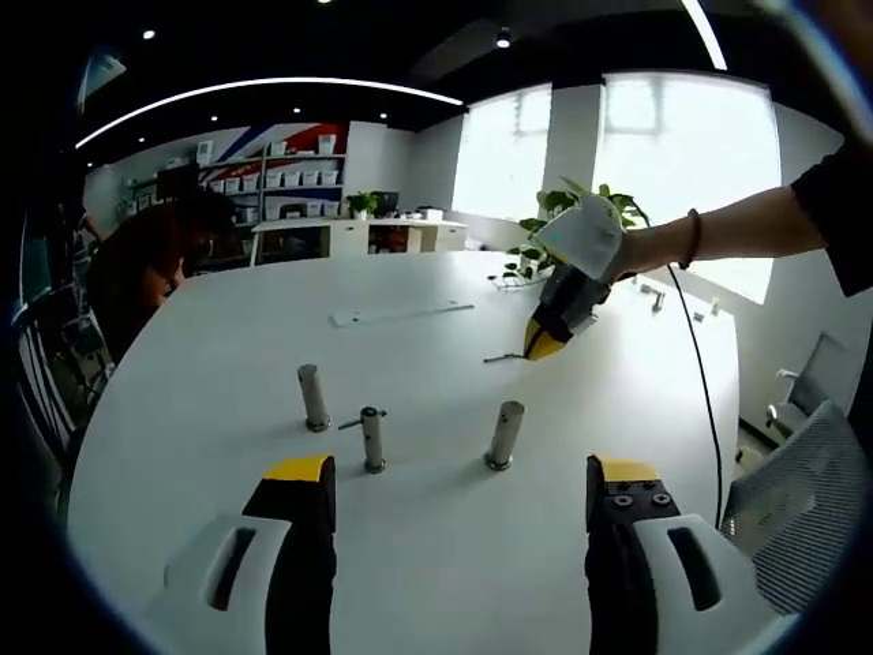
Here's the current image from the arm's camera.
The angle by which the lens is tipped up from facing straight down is 66 deg.
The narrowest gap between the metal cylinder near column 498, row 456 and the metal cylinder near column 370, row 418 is 9 centimetres.
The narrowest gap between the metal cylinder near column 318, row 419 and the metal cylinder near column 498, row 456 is 15 centimetres.
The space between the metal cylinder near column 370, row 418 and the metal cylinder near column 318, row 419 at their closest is 6 centimetres.
